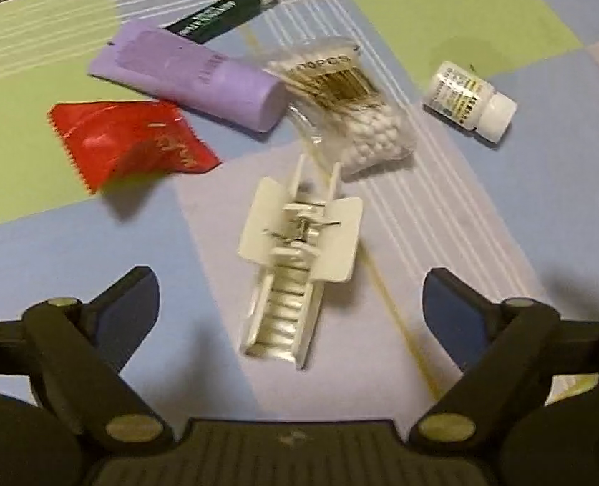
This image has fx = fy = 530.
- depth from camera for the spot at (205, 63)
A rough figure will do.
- That's 25 cm.
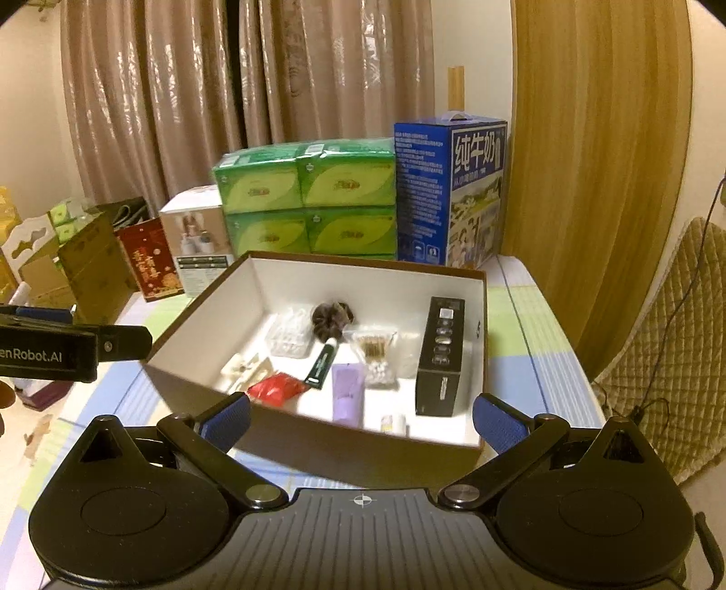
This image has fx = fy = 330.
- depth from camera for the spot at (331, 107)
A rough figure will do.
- That's 114 cm.
